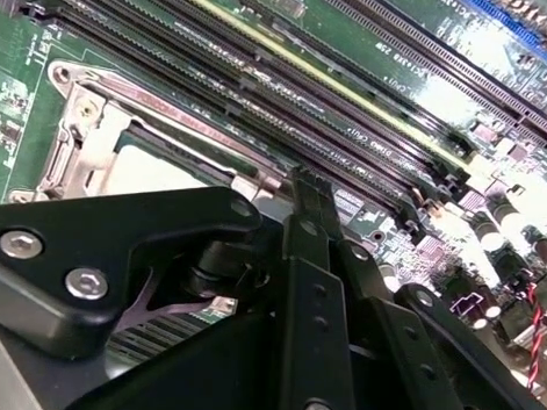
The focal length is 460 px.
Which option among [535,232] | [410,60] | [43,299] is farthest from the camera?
[535,232]

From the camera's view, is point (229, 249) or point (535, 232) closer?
point (229, 249)

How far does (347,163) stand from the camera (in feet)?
0.534

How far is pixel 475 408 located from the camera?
0.096m

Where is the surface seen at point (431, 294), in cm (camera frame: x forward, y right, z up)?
(12.3, 4.3, -2.4)

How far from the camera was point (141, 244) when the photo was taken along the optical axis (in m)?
0.087

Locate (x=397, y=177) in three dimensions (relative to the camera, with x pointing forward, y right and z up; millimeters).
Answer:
(162, 44, 10)

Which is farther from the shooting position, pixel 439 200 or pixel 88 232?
pixel 439 200

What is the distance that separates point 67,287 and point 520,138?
148 millimetres

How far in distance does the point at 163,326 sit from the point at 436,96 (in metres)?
0.144

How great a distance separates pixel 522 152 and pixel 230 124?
0.327ft

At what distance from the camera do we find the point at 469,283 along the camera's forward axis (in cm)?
17.5

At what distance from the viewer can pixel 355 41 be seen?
14.4cm

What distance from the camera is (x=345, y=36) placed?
0.144m

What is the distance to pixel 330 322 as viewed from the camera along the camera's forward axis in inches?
3.30

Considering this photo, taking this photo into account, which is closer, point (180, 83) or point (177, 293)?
point (177, 293)

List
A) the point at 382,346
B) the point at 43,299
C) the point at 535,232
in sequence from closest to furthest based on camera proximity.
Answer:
the point at 43,299, the point at 382,346, the point at 535,232

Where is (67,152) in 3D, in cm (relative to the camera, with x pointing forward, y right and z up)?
(16.2, -7.3, 1.8)

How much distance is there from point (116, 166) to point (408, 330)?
114mm

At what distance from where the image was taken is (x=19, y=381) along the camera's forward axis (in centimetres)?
6.5

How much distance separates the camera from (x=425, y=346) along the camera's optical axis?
0.089 meters

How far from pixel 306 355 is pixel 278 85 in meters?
0.100
